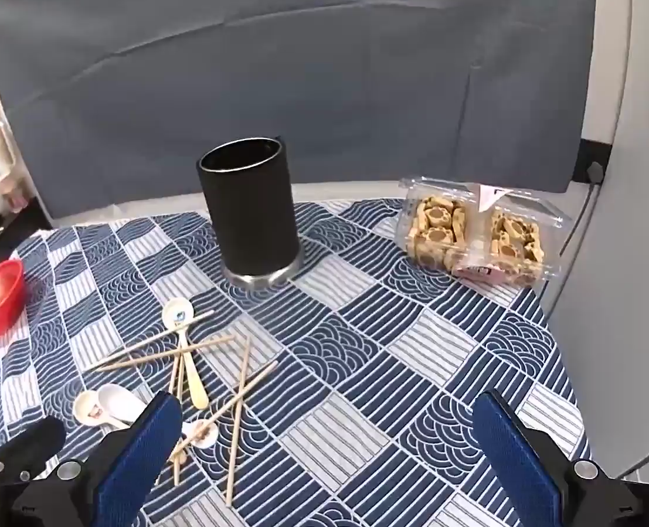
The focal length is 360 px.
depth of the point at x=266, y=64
497 mm.
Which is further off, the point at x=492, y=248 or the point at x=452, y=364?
The point at x=492, y=248.
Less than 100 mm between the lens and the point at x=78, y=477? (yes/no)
Yes.
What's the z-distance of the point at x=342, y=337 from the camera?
383 mm.
